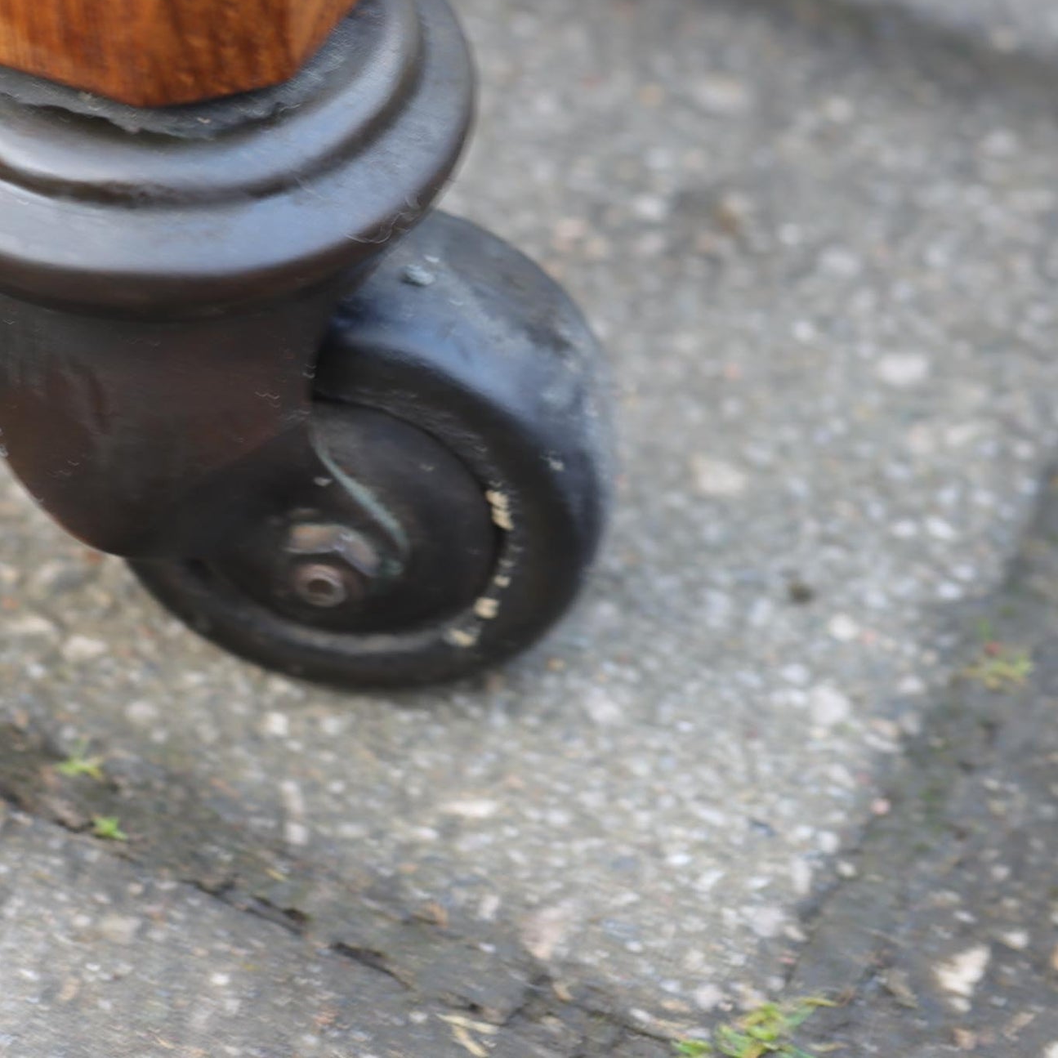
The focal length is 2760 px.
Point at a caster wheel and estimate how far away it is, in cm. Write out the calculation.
Pixel: (424, 481)
Endpoints: (300, 672), (547, 281)
Size in the image = sqrt((547 - 300)**2 + (672 - 281)**2) = 462 px
Real size ~ 4.5 cm
Distance = focal length * real size / size in the image = 2760 * 4.5 / 462 = 26.9 cm
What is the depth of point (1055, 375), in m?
0.322
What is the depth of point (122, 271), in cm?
23.4
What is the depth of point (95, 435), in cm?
25.4
